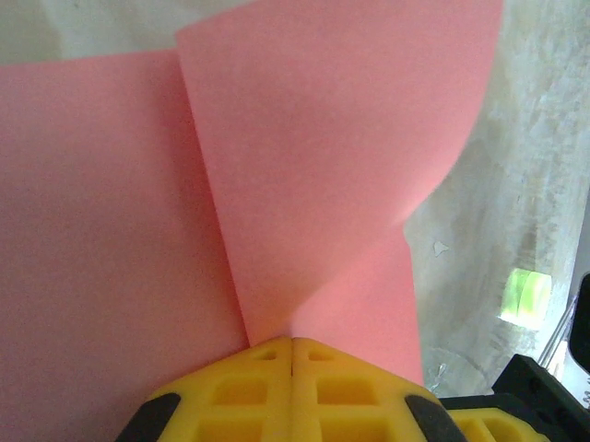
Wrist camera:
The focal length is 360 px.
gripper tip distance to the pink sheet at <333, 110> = 6 cm
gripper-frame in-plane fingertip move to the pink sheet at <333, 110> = right: 1 cm, then up: 6 cm
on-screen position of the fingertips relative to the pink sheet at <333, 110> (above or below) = below
